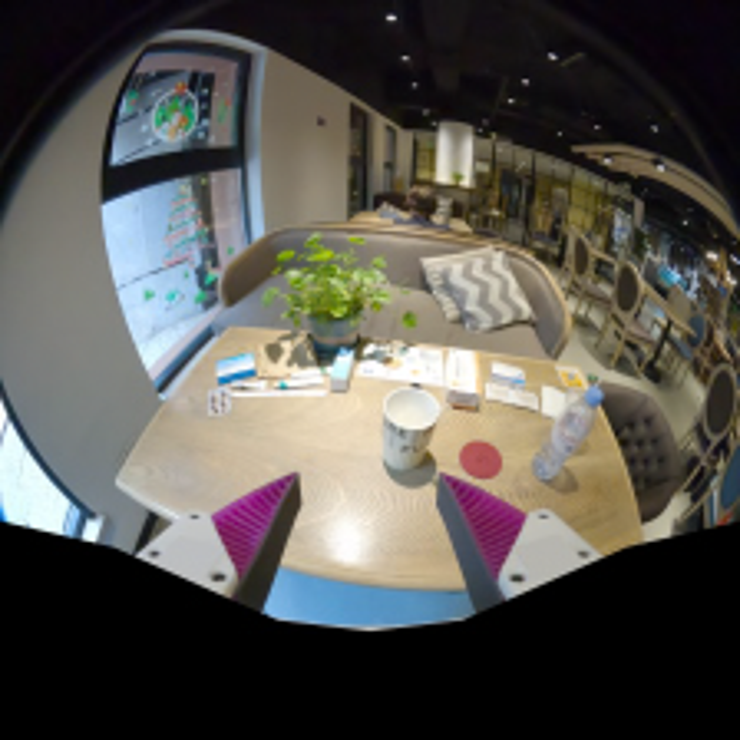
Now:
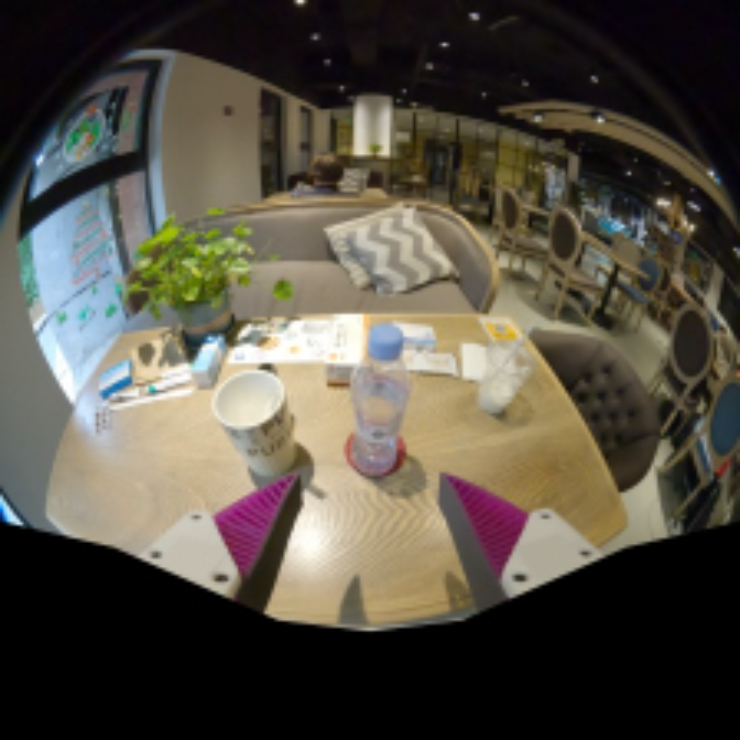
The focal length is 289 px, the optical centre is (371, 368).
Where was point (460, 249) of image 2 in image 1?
[540, 296]
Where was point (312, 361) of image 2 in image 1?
[434, 385]
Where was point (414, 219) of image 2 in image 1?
[503, 263]
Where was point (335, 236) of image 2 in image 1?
[430, 268]
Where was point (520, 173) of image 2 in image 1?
[590, 216]
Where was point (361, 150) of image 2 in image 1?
[444, 177]
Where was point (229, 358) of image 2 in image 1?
[358, 370]
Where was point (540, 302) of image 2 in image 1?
[599, 350]
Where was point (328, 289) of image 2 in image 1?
[422, 317]
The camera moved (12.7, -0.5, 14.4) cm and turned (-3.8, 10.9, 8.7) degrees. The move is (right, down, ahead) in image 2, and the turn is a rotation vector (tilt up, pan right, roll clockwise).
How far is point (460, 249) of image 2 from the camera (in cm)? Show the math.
In image 1: (540, 296)
Lens distortion: too large to triangulate
Depth by eye ~ 129.6 cm
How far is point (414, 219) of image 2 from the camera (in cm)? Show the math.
In image 1: (503, 263)
Lens distortion: too large to triangulate
Depth by eye ~ 126.1 cm
